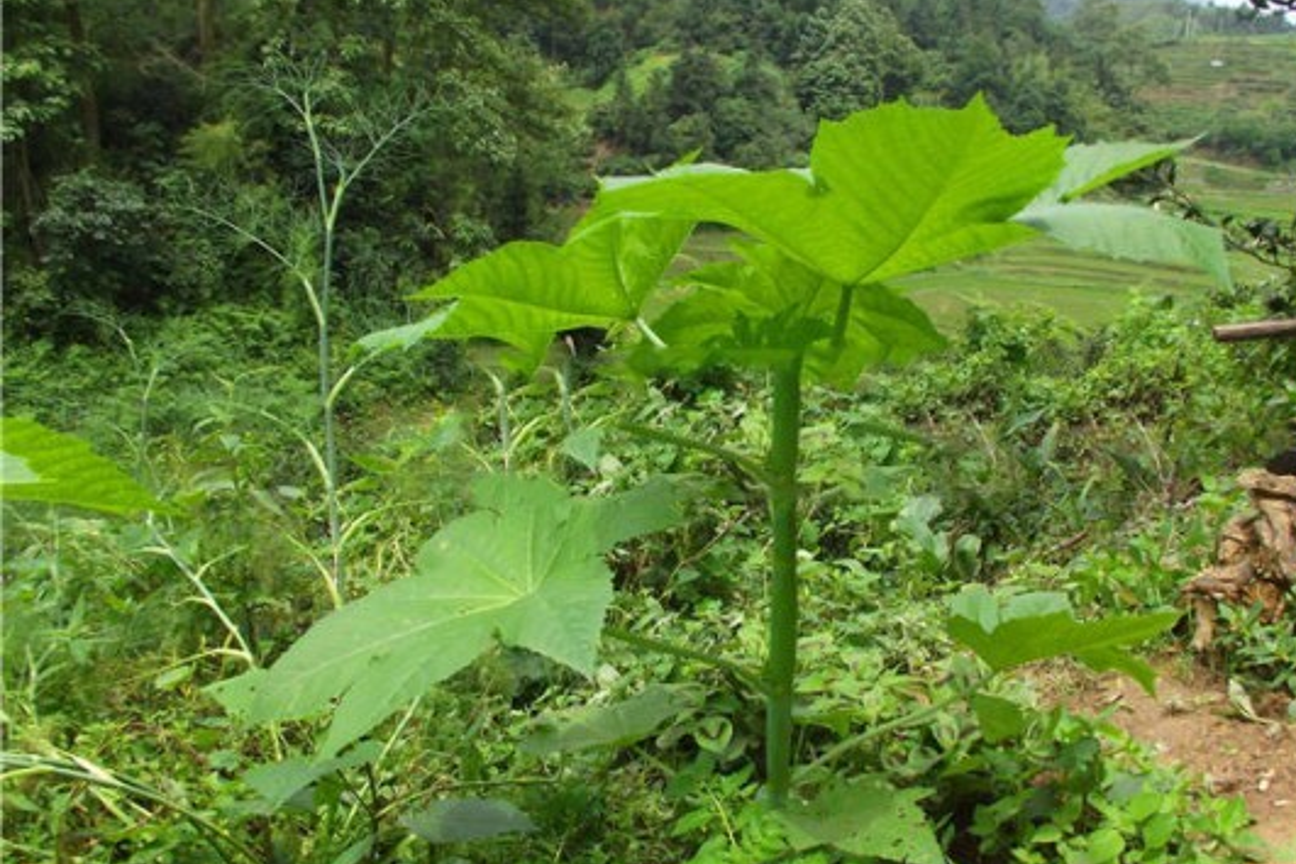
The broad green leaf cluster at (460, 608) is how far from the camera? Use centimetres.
Its depth is about 124.0 centimetres.
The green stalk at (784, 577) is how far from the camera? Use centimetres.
Its depth is about 139.5 centimetres.
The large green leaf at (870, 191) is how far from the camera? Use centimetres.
Its depth is about 112.8 centimetres.
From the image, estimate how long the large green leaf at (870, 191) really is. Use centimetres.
I'd guess 38.0 centimetres.
